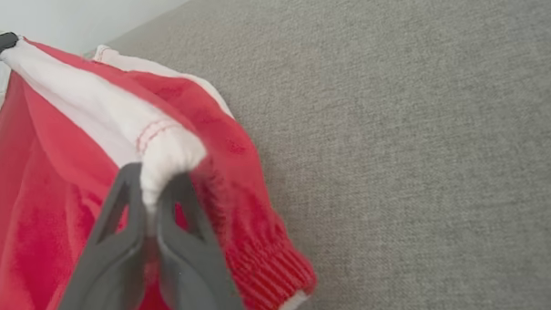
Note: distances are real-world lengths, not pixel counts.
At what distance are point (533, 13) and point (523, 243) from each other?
3.89 inches

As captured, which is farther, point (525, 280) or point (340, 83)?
point (340, 83)

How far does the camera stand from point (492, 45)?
19.5cm

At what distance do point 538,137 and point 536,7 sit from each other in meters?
0.063

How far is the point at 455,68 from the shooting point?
19.6 cm

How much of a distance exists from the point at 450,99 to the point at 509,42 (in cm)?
3.2

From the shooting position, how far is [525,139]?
16.5 centimetres

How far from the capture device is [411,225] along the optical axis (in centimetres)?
16.2

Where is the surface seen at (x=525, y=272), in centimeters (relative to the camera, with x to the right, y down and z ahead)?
(6.8, 3.3, 14.1)

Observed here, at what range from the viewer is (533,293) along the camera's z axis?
138 millimetres

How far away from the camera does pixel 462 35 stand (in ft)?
0.673

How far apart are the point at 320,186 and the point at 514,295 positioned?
7.2cm

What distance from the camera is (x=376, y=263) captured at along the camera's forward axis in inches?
6.28

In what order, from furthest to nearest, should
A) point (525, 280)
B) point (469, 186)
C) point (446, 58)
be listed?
1. point (446, 58)
2. point (469, 186)
3. point (525, 280)

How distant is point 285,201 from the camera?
0.189 meters

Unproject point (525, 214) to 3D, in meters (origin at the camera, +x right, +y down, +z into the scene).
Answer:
(0.072, 0.018, 0.151)

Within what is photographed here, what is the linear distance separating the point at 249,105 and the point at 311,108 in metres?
0.037

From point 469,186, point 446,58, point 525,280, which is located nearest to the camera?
point 525,280

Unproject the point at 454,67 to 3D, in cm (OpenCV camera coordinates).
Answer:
(6.8, -3.4, 19.6)

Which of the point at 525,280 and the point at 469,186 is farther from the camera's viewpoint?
the point at 469,186

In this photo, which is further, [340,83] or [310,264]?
[340,83]

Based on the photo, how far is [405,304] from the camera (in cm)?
14.8

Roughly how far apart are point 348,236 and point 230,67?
0.459 ft
